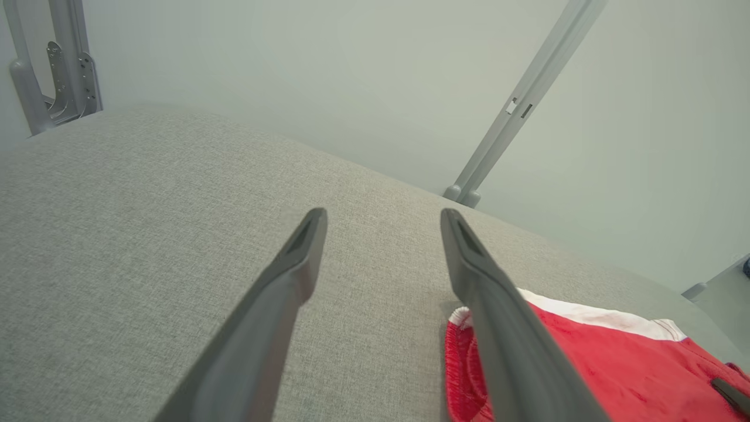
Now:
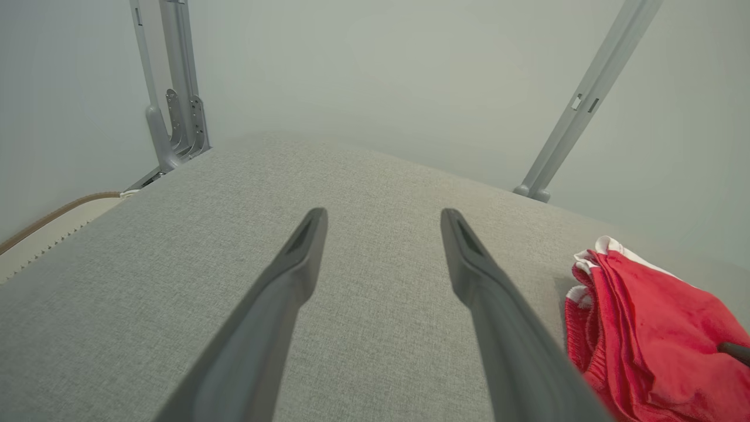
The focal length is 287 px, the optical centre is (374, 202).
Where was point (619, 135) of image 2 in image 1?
[547, 142]
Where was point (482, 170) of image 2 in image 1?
[417, 168]
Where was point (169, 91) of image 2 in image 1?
[50, 44]
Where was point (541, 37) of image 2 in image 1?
[482, 33]
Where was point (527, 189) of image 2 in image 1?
[459, 189]
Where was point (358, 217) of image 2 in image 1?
[240, 224]
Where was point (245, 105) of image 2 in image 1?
[148, 70]
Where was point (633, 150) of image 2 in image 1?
[559, 158]
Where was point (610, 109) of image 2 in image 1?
[542, 116]
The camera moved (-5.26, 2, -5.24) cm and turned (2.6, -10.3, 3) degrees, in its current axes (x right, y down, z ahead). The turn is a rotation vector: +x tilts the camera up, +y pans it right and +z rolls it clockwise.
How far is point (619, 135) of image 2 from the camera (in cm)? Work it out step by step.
Same point in image 1: (547, 142)
Lens distortion: small
Without the rotation = (547, 142) rotated by (-2.6, 10.3, -3) degrees = (621, 137)
Disparity in x = 621 - 619 = 2 px, too small to triangulate
Depth by eye ~ 66.0 cm
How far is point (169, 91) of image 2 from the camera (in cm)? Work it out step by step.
Same point in image 1: (50, 44)
Lens distortion: too large to triangulate
Depth by eye ~ 72.0 cm
